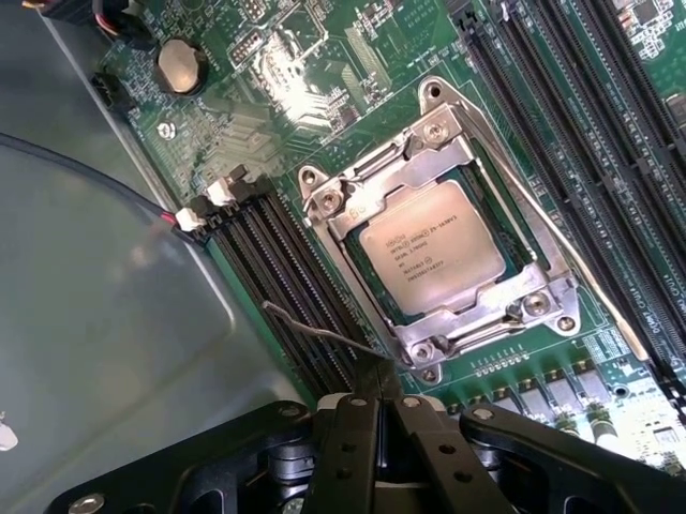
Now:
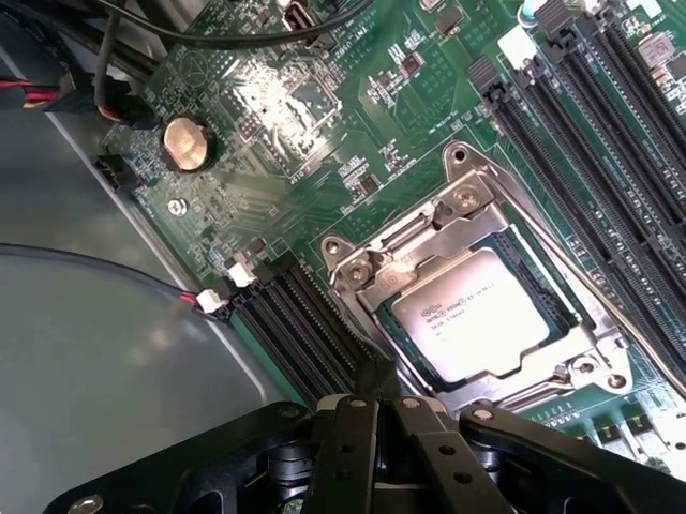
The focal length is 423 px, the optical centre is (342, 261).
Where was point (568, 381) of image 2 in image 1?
[520, 321]
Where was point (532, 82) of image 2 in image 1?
[505, 18]
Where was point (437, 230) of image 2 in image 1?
[407, 161]
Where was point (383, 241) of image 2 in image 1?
[355, 170]
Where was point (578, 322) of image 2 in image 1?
[533, 260]
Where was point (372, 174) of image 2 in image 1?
[351, 105]
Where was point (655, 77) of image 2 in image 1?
[621, 20]
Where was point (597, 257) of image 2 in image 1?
[556, 197]
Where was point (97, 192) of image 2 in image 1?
[90, 108]
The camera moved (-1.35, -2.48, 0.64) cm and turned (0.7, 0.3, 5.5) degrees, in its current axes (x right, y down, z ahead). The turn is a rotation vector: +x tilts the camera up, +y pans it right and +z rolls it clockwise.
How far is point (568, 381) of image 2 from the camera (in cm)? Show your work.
In image 1: (520, 321)
Lens distortion: small
With the camera's turn undone = (520, 321) rotated by (-0.7, -0.3, -5.5) degrees = (523, 309)
Parallax in y = 309 − 381 = -72 px
Pixels from centre = 309 − 261 = 48 px
Depth = (focal length × move down − pixels from centre × move ahead) / parallax = (423 × (-2.48) − 48 × 0.64) / (-72) = (-1049.04 − 30.72) / (-72) = -1079.76 / (-72) = 15.0 cm
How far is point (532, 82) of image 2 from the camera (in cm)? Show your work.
In image 1: (505, 18)
Lens distortion: small
With the camera's turn undone = (505, 18) rotated by (-0.7, -0.3, -5.5) degrees = (478, 11)
Parallax in y = 11 − 82 = -71 px
Pixels from centre = 11 − 261 = -250 px
Depth = (focal length × move down − pixels from centre × move ahead) / parallax = (423 × (-2.48) − (-250) × 0.64) / (-71) = (-1049.04 − (-160)) / (-71) = -889.04 / (-71) = 12.5 cm
